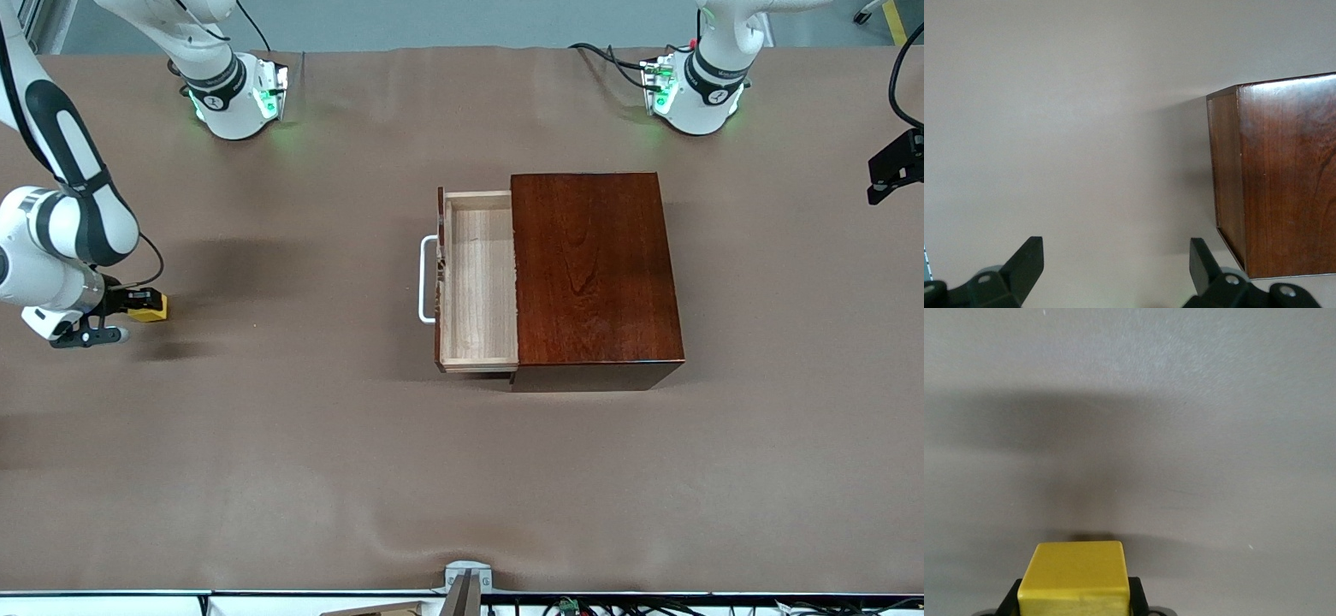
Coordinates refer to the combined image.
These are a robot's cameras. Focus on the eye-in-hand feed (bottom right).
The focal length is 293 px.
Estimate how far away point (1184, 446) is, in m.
0.164
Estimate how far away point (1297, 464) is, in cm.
16.4
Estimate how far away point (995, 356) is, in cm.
15.5
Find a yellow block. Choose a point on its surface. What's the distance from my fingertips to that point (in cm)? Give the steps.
Where the fingertips would meet: pixel (1077, 591), depth ≈ 16.4 cm
Yellow block: pixel (1072, 593), depth ≈ 12.3 cm
Ahead = object depth - fingertip depth = 12.3 - 16.4 = -4.1 cm
Right of the fingertips ≈ 0.1 cm
Down from the fingertips ≈ -1.4 cm
Total distance = √(ahead² + right² + down²) = √((-4.1)² + 0.1² + (-1.4)²) = 4.3 cm
